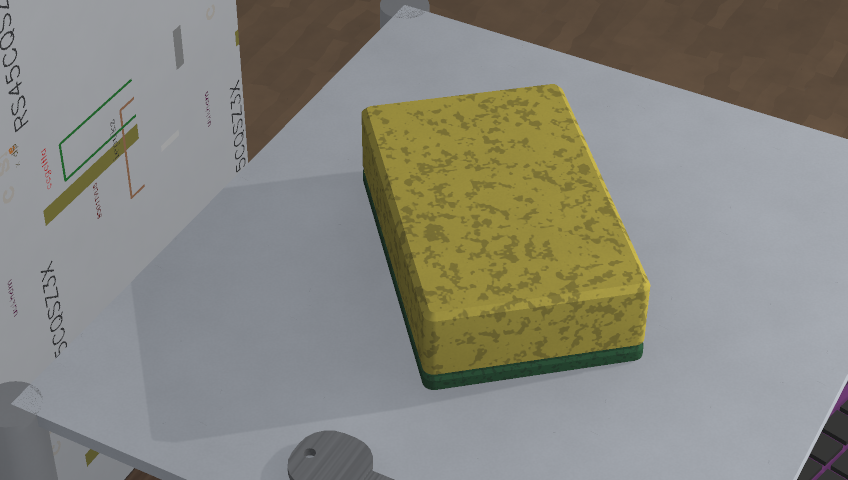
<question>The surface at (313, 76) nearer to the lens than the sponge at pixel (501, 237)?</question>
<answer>no</answer>
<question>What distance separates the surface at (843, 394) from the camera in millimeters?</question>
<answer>Judging by eye, the surface at (843, 394) is 965 mm from the camera.</answer>
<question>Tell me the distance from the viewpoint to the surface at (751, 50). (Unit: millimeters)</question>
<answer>Looking through the camera, the surface at (751, 50) is about 2466 mm away.</answer>
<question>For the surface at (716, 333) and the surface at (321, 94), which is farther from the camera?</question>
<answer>Between the surface at (716, 333) and the surface at (321, 94), the greater distance from the camera belongs to the surface at (321, 94).</answer>
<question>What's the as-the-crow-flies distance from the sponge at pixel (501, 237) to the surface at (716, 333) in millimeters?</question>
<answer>As the crow flies, the sponge at pixel (501, 237) to the surface at (716, 333) is 80 mm.</answer>
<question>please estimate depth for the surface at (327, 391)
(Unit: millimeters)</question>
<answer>Looking through the camera, the surface at (327, 391) is about 588 mm away.</answer>
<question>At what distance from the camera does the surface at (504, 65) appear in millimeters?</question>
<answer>Along the camera's viewing axis, the surface at (504, 65) is 725 mm out.</answer>
